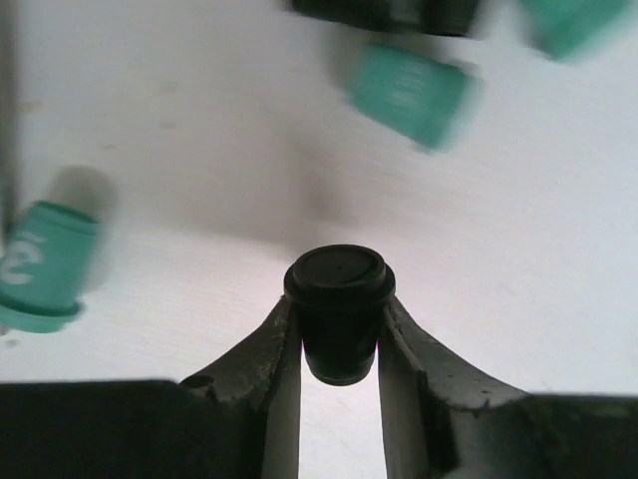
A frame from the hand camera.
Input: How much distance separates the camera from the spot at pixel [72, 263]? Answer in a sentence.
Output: Relative to the camera, the spot at pixel [72, 263] sits at a depth of 144 millimetres.
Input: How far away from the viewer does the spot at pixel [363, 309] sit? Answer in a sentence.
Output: The camera depth at the spot at pixel [363, 309] is 117 millimetres.
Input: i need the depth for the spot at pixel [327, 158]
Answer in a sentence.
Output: Relative to the camera, the spot at pixel [327, 158] sits at a depth of 168 millimetres.
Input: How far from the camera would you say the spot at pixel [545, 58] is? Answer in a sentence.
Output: In this image, the depth of the spot at pixel [545, 58] is roughly 168 millimetres.
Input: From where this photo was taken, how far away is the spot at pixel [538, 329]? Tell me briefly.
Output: The depth of the spot at pixel [538, 329] is 206 millimetres.
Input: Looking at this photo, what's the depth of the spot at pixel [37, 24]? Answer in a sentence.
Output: The spot at pixel [37, 24] has a depth from the camera of 141 millimetres.
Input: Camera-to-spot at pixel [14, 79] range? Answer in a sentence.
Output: The z-distance from the camera to the spot at pixel [14, 79] is 145 millimetres.
